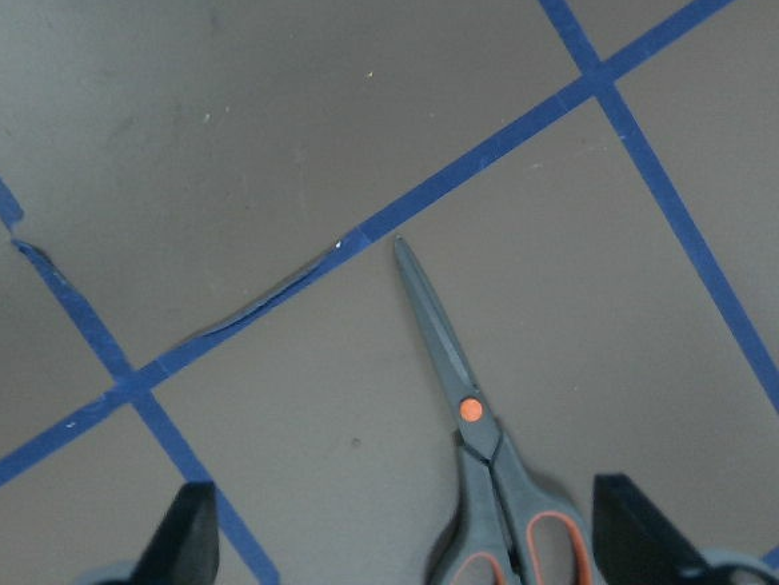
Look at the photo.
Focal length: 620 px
What's the tool-frame vertical offset between the gripper's line and the scissors near [502, 504]? In metres, please. Answer in a sentence.
In tool coordinates, the vertical delta from the gripper's pointing axis to the scissors near [502, 504] is 0.057 m down.

Approach-axis distance from fingertips to the scissors near [502, 504], please. In metres, please. Answer in a sentence.
Ignoring sideways offset, the scissors near [502, 504] are ahead of the fingertips along the gripper's axis by 0.104 m.

Left or right: where is the scissors near [502, 504] relative to the jaws? Answer in a sentence.
To center on the scissors near [502, 504], the arm must translate right.

